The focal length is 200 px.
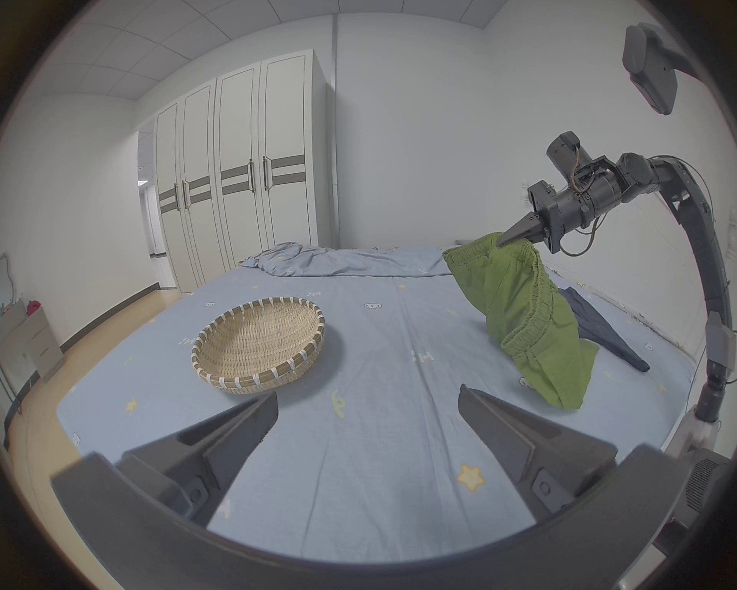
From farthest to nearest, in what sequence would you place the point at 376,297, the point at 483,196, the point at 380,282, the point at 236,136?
the point at 483,196, the point at 236,136, the point at 380,282, the point at 376,297

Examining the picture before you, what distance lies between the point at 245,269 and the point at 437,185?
1.711 metres

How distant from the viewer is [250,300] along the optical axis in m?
0.651

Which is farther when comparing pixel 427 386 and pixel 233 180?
pixel 233 180

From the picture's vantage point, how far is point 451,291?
699 mm

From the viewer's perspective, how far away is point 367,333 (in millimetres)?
475

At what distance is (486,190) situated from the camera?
5.408 ft

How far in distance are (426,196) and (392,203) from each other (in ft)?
1.090

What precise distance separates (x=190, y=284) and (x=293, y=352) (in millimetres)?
1898

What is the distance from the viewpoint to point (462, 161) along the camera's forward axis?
153.5 cm

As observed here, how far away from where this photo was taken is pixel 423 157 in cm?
153.9

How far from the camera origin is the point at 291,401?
293mm

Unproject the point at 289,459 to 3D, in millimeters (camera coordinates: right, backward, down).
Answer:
(-103, -203, 215)

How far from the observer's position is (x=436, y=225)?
1796mm

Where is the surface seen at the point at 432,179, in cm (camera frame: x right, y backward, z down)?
(59.0, -162.2, -106.1)

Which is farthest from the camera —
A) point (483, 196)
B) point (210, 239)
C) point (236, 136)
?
point (483, 196)

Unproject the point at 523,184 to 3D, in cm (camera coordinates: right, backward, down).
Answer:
(118.2, -115.0, -84.5)

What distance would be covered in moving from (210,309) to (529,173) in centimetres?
204.6

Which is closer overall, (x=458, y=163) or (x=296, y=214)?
(x=296, y=214)

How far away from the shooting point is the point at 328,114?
135.3cm

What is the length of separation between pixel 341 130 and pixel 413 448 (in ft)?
6.849

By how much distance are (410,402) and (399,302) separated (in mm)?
362

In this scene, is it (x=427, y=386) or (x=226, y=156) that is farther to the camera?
(x=226, y=156)
